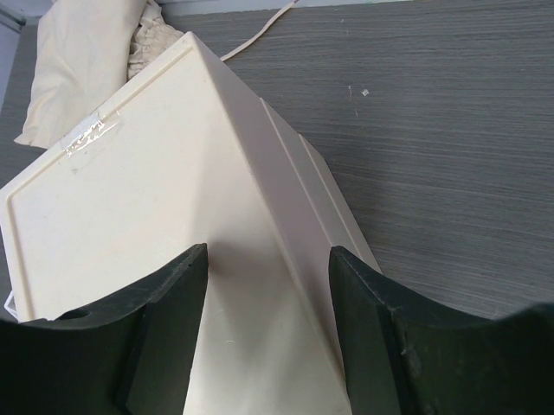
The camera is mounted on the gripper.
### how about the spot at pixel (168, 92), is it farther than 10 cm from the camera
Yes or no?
Yes.

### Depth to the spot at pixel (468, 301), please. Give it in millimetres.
The depth is 311 mm.

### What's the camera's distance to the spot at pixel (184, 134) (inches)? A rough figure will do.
Looks like 6 in.

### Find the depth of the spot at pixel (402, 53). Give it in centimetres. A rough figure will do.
About 36 cm.

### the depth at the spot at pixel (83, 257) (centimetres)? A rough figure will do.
Approximately 18 cm.

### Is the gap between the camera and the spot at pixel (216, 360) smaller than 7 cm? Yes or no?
No.

